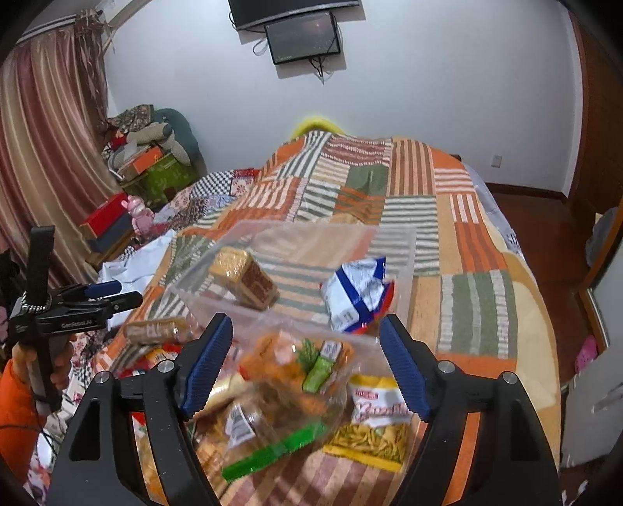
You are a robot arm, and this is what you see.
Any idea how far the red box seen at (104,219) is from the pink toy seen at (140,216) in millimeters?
approx 201 millimeters
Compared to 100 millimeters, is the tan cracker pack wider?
no
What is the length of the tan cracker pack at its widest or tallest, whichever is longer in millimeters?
Best guess, 94 millimeters.
